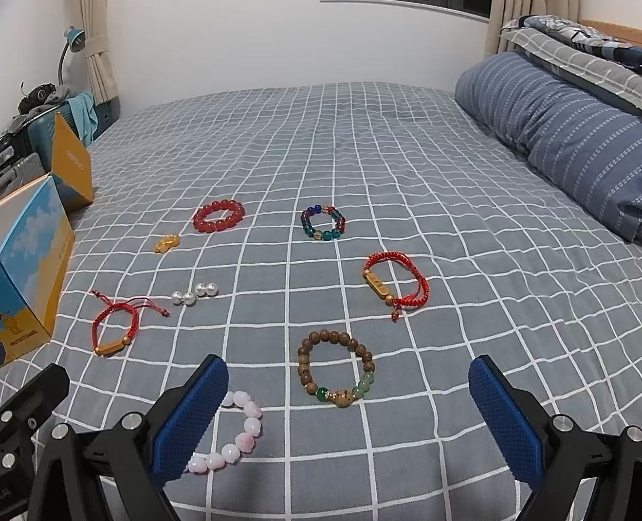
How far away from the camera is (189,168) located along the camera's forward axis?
0.562 meters

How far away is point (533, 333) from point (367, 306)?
15.2cm

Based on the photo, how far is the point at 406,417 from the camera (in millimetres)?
169

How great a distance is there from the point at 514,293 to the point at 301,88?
3.483ft

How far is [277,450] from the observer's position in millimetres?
154

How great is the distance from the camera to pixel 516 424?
0.061 m

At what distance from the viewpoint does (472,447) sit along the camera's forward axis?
14.4 centimetres

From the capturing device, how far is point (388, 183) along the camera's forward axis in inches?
17.65

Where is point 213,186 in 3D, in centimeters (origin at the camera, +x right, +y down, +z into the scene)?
(-18.0, -12.5, 46.9)

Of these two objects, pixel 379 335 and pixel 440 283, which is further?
pixel 440 283

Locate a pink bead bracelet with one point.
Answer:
(231, 438)

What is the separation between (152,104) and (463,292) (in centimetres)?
143.7

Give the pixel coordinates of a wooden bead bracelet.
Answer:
(335, 371)

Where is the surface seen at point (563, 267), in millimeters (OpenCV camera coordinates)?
(284, 5, 270)

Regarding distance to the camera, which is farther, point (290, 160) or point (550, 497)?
point (290, 160)

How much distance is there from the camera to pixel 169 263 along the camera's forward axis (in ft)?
0.991

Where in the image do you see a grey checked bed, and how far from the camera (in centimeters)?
[440,192], 41.9 centimeters

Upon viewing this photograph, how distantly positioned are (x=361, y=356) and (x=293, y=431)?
0.249 feet

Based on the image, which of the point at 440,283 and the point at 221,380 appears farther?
the point at 440,283

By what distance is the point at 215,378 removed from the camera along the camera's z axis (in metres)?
0.098
